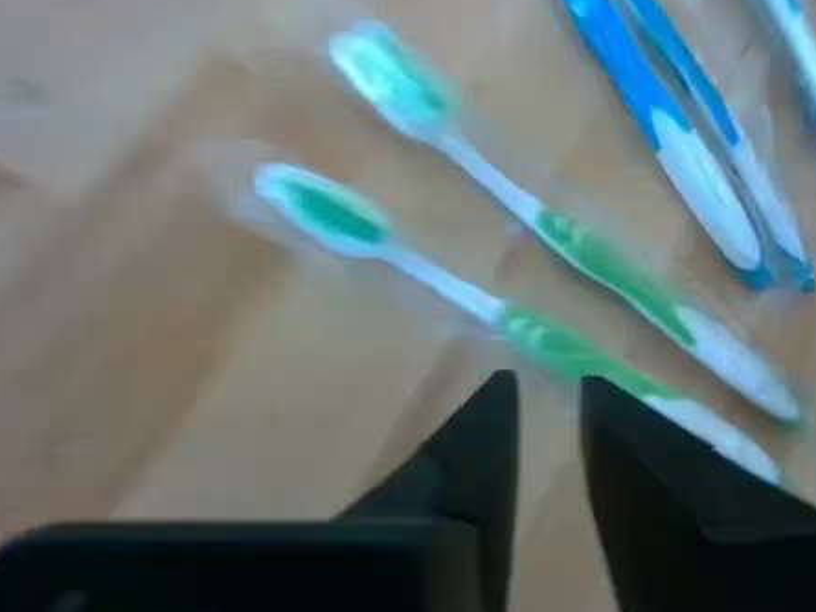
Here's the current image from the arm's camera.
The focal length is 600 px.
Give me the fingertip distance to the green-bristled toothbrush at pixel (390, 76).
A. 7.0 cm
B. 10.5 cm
B
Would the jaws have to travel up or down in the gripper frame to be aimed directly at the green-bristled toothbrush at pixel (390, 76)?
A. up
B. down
A
